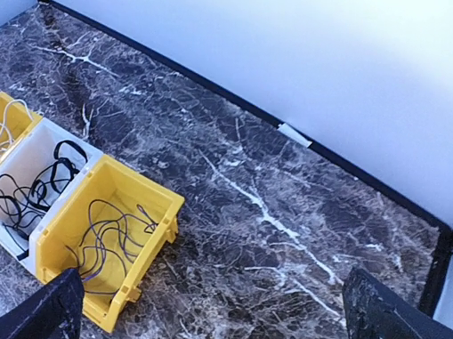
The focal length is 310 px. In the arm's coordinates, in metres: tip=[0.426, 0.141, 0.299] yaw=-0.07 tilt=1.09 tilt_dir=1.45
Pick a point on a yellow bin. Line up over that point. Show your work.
Yellow bin: pixel (112, 182)
Going straight down, the gripper lands at: (195, 318)
Offset right in the picture ≈ -0.115 m
Offset up in the picture ≈ 0.169 m
Picture right, in the arm's axes = (cos(yaw), sin(yaw)) = (cos(-0.07), sin(-0.07)) = (0.998, -0.070)
Picture up, in the arm's axes = (-sin(yaw), cos(yaw)) = (0.070, 0.998)
Move = offset right × picture right + offset up × picture up = -0.115 × (0.998, -0.070) + 0.169 × (0.070, 0.998) = (-0.103, 0.177) m
Goal = tip + move = (0.426, 0.141) + (-0.103, 0.177) = (0.323, 0.318) m
Length of the move = √((-0.103)² + 0.177²) = 0.205 m
Lined up before moving (within 0.02 m)? 0.205 ≥ 0.02, so no
